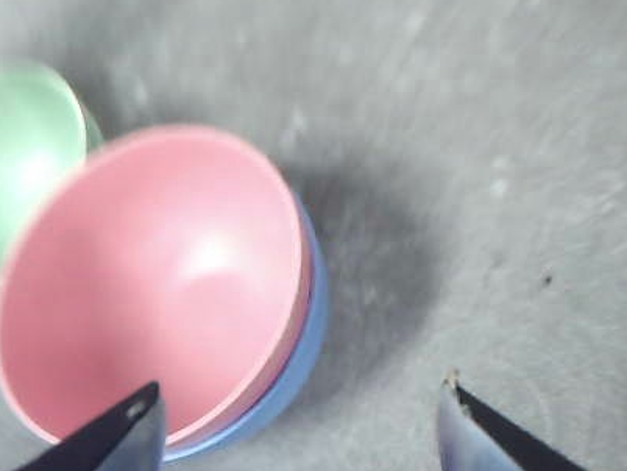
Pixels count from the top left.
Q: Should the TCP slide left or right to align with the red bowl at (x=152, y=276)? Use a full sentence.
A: The red bowl is positioned to the gripper's left.
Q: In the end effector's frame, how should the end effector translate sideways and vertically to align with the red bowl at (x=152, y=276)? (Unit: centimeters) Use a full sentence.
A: Aligning the claw with the red bowl at (x=152, y=276) in the end effector's frame takes 8.2 cm left and 7.3 cm down.
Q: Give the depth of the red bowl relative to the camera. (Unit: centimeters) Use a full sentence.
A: The camera is separated from the red bowl by 38.5 cm.
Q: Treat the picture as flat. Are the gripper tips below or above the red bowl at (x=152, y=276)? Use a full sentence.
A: The gripper tips appear below the red bowl at (x=152, y=276) in the picture.
